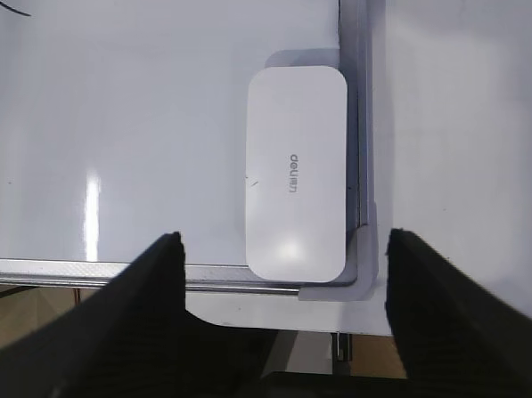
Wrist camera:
Relative to the jaws, the side-to-side position of the eraser located at column 296, row 174 is ten millimetres to the right.
Ignoring sideways offset, the eraser located at column 296, row 174 is ahead of the fingertips along the gripper's axis by one hundred thirty-six millimetres.
